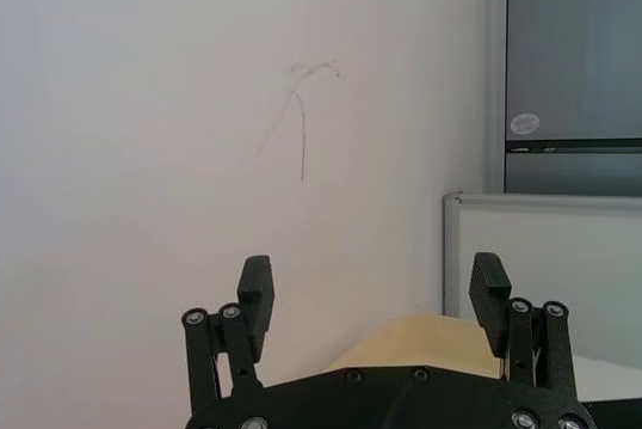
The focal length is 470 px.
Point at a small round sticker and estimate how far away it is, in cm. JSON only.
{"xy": [525, 122], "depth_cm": 108.7}
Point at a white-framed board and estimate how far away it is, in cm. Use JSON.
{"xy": [582, 273], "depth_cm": 84.8}
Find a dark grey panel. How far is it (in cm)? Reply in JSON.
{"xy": [630, 46], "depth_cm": 95.3}
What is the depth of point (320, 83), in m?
0.602
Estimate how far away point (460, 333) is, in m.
0.687
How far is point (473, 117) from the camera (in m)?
1.043
